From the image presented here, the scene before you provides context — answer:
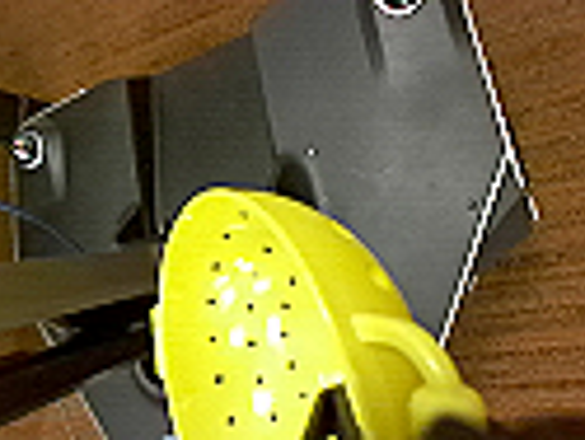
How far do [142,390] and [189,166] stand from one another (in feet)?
0.926

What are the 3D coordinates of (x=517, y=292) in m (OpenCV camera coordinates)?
(0.335, 0.109, 0.607)

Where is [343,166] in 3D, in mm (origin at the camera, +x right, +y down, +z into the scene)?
(54, -56, 435)

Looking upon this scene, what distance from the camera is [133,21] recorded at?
0.901 m

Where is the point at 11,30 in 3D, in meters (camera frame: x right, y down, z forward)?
(-0.637, -0.434, 1.017)

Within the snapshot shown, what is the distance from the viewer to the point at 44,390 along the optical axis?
0.216 m

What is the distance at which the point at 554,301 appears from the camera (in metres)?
0.586

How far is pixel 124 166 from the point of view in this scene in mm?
568

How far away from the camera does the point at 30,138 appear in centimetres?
62.9

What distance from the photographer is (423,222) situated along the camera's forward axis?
0.393m

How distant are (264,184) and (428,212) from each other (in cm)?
19.6

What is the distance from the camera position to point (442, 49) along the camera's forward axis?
0.403 meters

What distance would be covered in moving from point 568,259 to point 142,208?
0.592m

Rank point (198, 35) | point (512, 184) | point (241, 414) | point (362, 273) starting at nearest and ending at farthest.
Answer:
point (362, 273)
point (241, 414)
point (512, 184)
point (198, 35)

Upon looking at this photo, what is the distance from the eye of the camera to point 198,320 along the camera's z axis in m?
0.212

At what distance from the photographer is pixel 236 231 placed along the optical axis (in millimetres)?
203

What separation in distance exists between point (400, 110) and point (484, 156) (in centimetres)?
9.5

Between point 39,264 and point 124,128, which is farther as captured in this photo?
point 124,128

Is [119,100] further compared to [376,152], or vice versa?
[119,100]

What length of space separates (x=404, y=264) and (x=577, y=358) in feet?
1.290

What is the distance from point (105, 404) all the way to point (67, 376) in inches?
15.22

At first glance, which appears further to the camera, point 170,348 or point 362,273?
point 170,348

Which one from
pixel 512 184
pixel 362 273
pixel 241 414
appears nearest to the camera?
pixel 362 273
